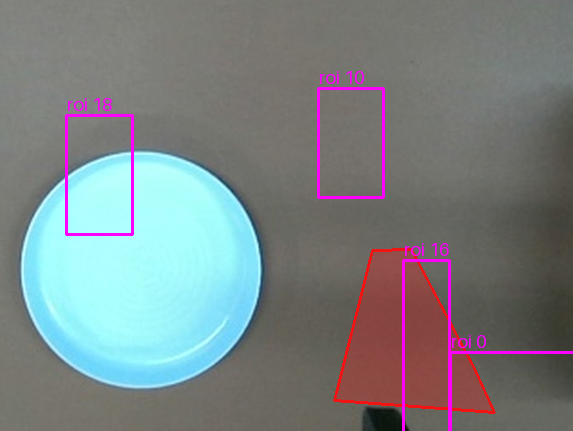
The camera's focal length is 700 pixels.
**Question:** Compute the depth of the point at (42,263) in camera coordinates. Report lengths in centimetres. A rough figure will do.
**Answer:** ~53 centimetres

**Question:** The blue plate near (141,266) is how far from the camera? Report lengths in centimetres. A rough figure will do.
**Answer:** ~54 centimetres

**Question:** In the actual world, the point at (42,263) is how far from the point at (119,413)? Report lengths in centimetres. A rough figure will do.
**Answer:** ~14 centimetres

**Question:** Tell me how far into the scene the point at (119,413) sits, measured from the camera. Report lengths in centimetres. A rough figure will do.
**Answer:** ~56 centimetres

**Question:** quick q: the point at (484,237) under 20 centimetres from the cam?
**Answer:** no

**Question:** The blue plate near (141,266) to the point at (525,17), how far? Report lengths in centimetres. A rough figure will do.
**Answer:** ~36 centimetres

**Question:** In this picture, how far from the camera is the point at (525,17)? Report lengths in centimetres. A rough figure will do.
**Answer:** ~57 centimetres

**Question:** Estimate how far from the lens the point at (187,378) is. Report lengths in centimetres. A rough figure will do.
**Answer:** ~54 centimetres

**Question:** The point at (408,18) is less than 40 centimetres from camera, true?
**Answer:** no

